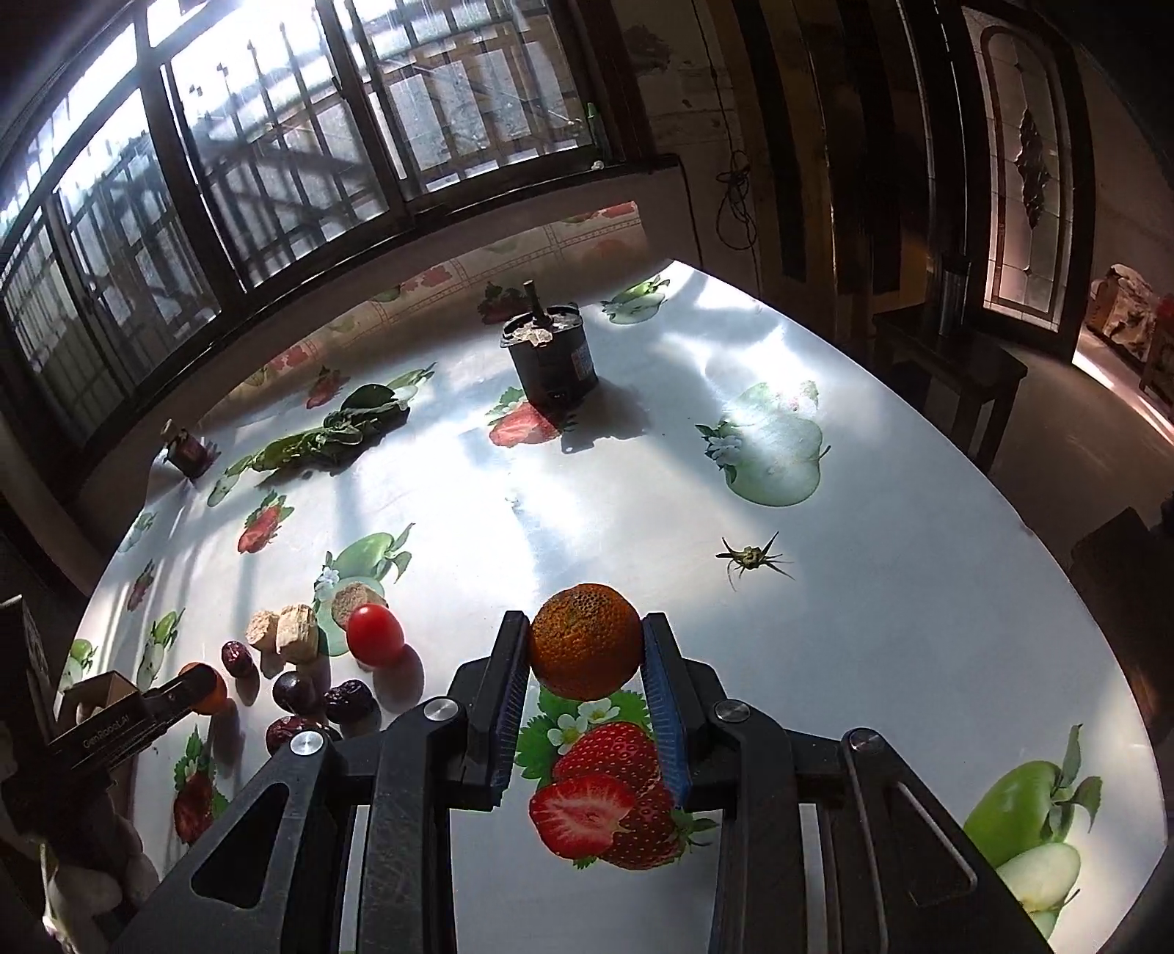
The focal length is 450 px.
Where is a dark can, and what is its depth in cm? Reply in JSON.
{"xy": [551, 357], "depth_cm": 30.0}
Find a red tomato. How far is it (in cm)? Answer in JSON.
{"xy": [374, 635], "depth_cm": 19.1}
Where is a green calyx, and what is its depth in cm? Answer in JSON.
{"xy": [749, 557], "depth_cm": 19.5}
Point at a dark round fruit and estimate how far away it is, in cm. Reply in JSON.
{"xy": [295, 692], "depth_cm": 18.3}
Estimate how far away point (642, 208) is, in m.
1.03
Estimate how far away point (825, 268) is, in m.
0.94
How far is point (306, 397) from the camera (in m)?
0.53
